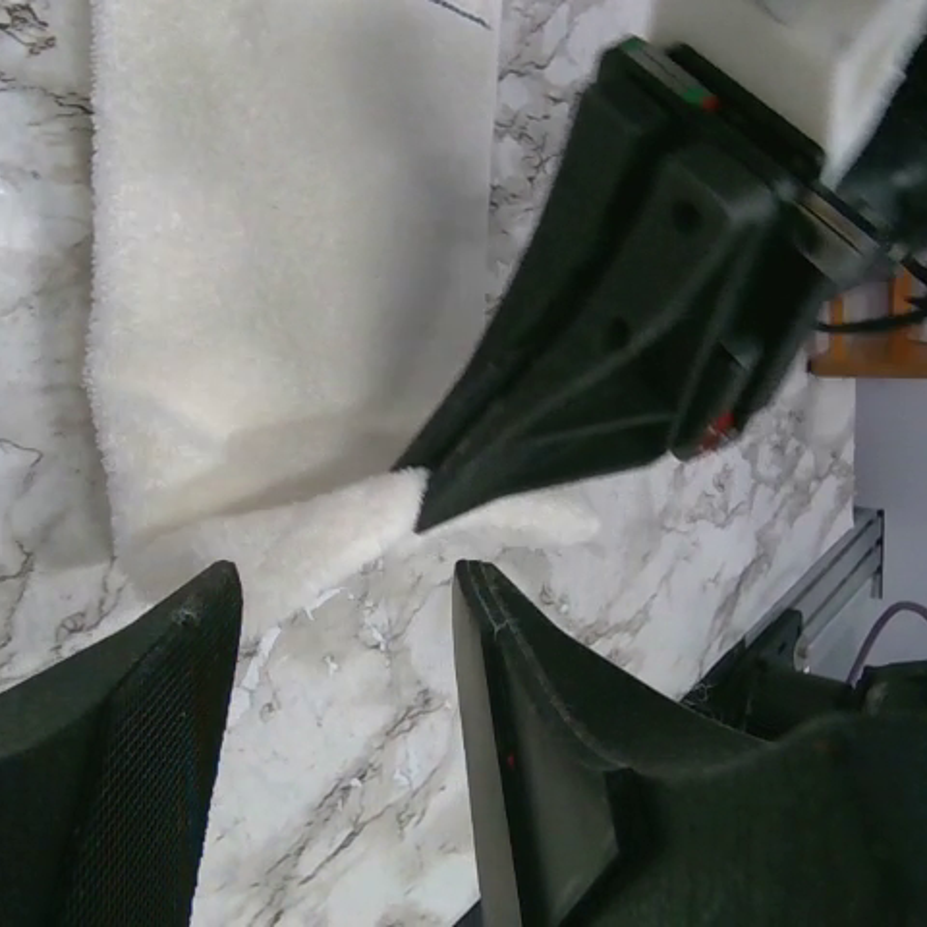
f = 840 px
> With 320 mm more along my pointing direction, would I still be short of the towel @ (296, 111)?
No
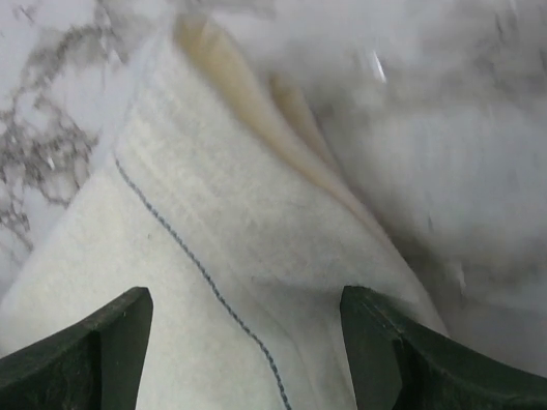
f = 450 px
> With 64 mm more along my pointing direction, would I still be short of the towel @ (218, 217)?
No
